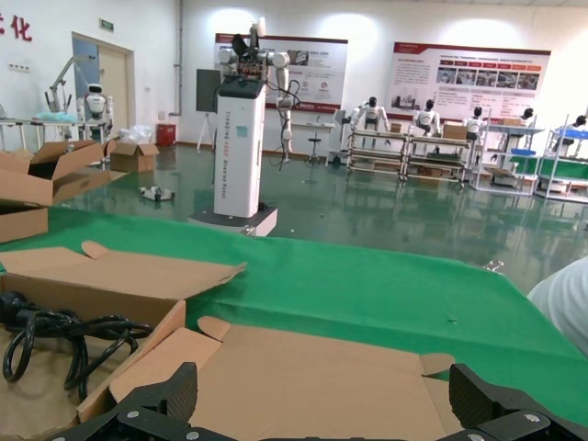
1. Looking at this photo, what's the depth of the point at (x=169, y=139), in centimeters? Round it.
The depth is 703 centimeters.
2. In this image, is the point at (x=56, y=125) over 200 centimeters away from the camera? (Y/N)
Y.
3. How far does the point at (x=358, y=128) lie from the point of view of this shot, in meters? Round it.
Roughly 6.48 meters.
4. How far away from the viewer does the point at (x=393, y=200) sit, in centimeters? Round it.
Around 481 centimeters.
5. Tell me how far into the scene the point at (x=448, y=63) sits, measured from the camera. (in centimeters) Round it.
About 623 centimeters from the camera.
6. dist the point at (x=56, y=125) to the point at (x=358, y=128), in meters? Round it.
About 4.62 meters.
